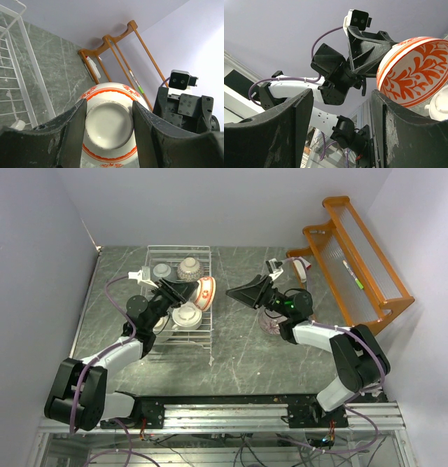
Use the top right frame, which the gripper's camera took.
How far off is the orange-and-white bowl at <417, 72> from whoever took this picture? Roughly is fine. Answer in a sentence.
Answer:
In camera coordinates, the orange-and-white bowl at <417, 72> has a depth of 0.24m.
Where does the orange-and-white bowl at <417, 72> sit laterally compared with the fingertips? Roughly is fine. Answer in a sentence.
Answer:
Measured sideways from the fingers, the position of the orange-and-white bowl at <417, 72> is 0.11m to the right.
